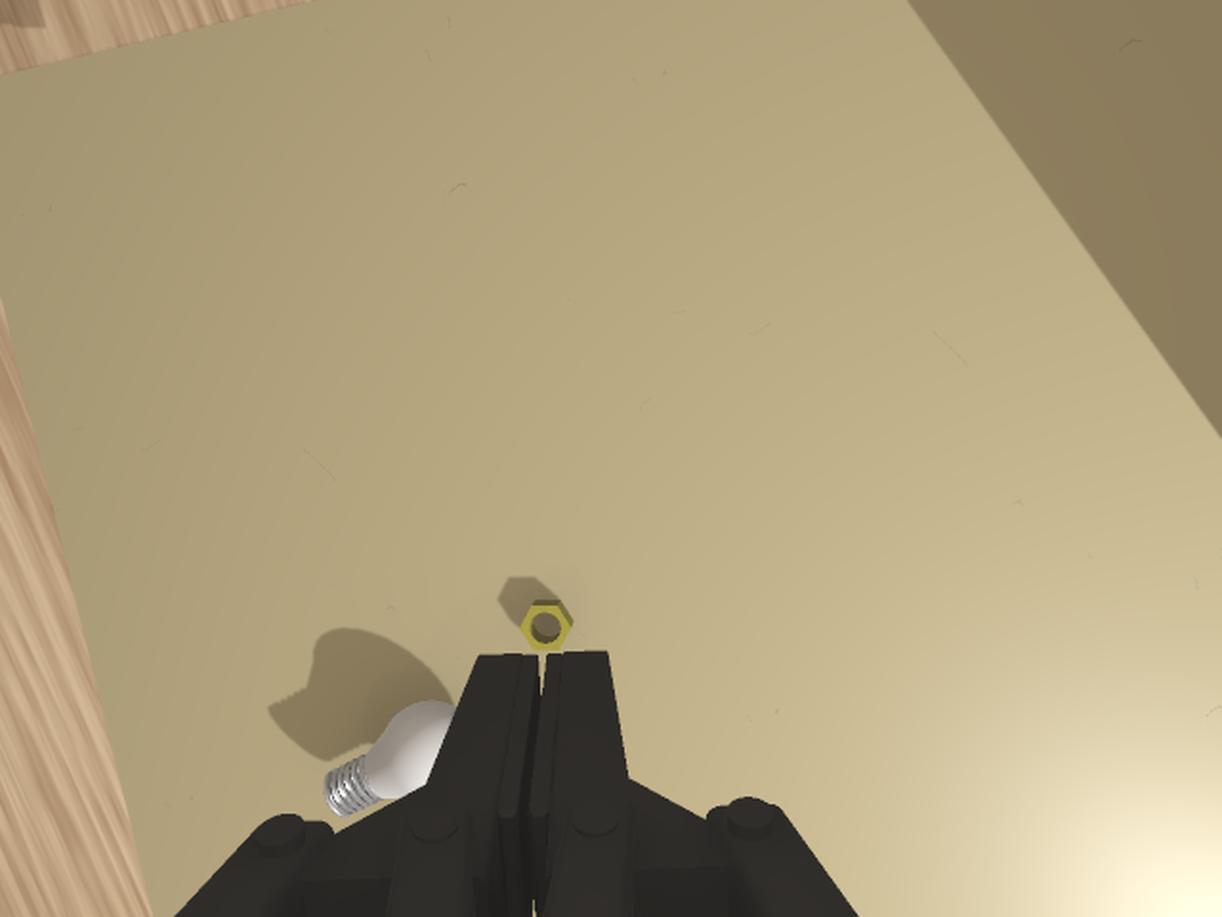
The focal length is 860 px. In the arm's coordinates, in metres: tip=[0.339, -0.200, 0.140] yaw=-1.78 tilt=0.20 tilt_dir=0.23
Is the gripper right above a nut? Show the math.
Nut: at (539, 639)
Where the gripper would land: (610, 545)
Gap right in the picture ≈ -0.021 m
Gap up in the picture ≈ -0.027 m
Picture right, in the arm's axes = (cos(yaw), sin(yaw)) = (cos(-1.78), sin(-1.78)) = (-0.208, -0.978)
Picture up, in the arm's axes = (-sin(yaw), cos(yaw)) = (0.978, -0.208)
Move = gap right · picture right + gap up · picture up = -0.021 · (-0.208, -0.978) + (-0.027) · (0.978, -0.208) = (-0.022, 0.026) m
Goal = tip + move = (0.339, -0.200) + (-0.022, 0.026) = (0.317, -0.174) m
Distance to move = √((-0.022)² + 0.026²) = 0.034 m
Lined up (within 0.02 m)? 0.034 ≥ 0.02, so no
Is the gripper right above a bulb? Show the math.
Bulb: at (390, 761)
Where the gripper would land: (610, 545)
Gap right in the picture ≈ -0.059 m
Gap up in the picture ≈ -0.053 m
Picture right, in the arm's axes = (cos(yaw), sin(yaw)) = (cos(-1.78), sin(-1.78)) = (-0.208, -0.978)
Picture up, in the arm's axes = (-sin(yaw), cos(yaw)) = (0.978, -0.208)
Move = gap right · picture right + gap up · picture up = -0.059 · (-0.208, -0.978) + (-0.053) · (0.978, -0.208) = (-0.040, 0.069) m
Goal = tip + move = (0.339, -0.200) + (-0.040, 0.069) = (0.299, -0.131) m
Distance to move = √((-0.040)² + 0.069²) = 0.080 m
Lined up (within 0.02 m)? 0.080 ≥ 0.02, so no
